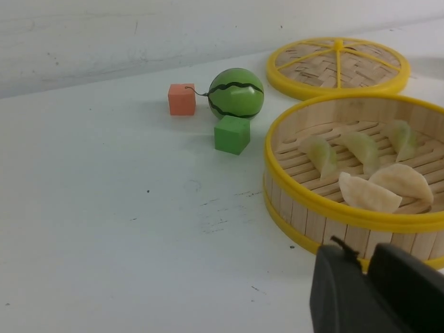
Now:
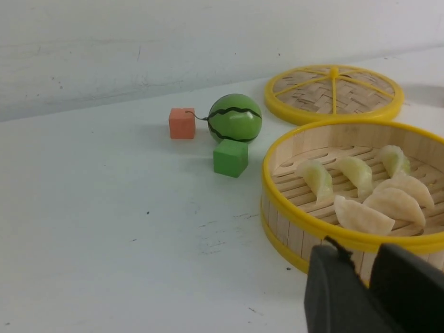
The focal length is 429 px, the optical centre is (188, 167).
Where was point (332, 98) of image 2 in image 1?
[337, 72]
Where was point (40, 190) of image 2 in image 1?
[37, 170]
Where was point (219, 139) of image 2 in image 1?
[220, 116]
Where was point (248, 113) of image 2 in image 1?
[250, 88]
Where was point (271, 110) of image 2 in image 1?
[274, 85]
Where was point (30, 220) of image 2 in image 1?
[27, 200]
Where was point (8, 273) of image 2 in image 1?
[7, 254]
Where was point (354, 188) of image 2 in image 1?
[360, 164]
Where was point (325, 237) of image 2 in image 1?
[329, 215]
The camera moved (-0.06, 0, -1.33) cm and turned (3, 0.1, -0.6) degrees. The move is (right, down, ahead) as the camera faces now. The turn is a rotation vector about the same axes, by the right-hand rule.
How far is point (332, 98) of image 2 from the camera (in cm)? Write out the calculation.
In image 1: (337, 72)
Lens distortion: small
Without the rotation = (337, 72) rotated by (-3, -0.1, 0.6) degrees = (336, 97)
Shift in x = 336 − 332 = 4 px, too small to triangulate
Depth by eye ≈ 68.5 cm
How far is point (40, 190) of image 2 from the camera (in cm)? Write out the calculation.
In image 1: (37, 170)
Lens distortion: small
Without the rotation = (37, 170) rotated by (-3, -0.1, 0.6) degrees = (36, 191)
Shift in x = 36 − 40 = -4 px, too small to triangulate
Depth by eye ≈ 57.1 cm
